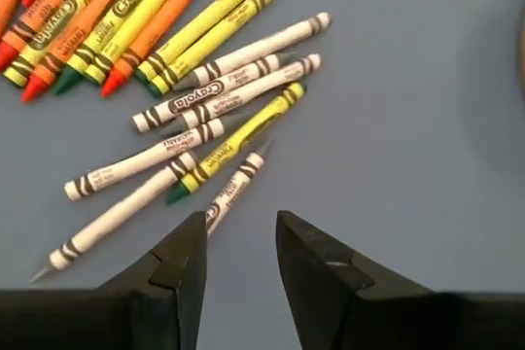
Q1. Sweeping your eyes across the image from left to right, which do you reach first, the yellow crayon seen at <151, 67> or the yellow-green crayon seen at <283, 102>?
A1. The yellow crayon

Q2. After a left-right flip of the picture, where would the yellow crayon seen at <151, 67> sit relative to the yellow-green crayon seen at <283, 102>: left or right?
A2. Right

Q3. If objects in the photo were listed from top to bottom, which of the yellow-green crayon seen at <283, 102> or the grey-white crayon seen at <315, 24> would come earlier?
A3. The grey-white crayon

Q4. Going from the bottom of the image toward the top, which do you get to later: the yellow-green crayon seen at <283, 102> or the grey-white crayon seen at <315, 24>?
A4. The grey-white crayon

